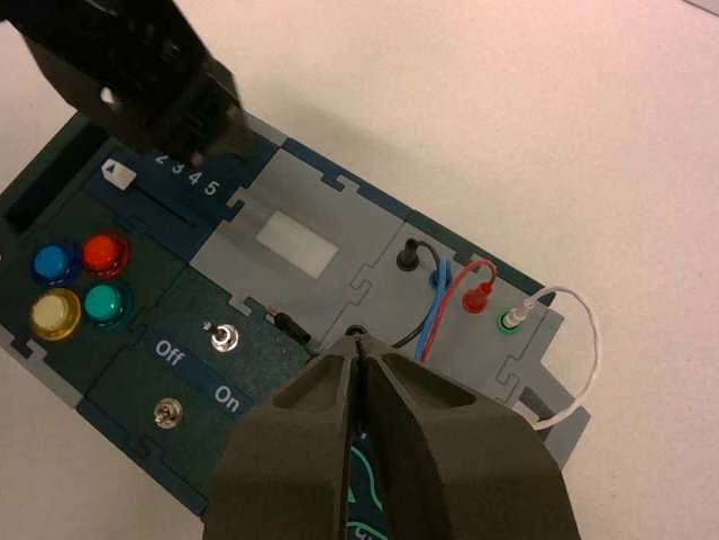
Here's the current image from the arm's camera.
The z-distance from the camera to the green dial seen at (x=364, y=485) is 23.9 cm.
The range from the camera to the spot at (x=564, y=448) is 26.1 cm.
Looking through the camera, the spot at (x=36, y=385) is about 36.3 cm away.
From where the picture was taken, the spot at (x=372, y=248) is about 29.8 cm away.
The range from the camera to the spot at (x=260, y=450) is 7.4 cm.
The depth of the spot at (x=476, y=336) is 28.0 cm.
The spot at (x=508, y=160) lies at roughly 41.0 cm from the camera.
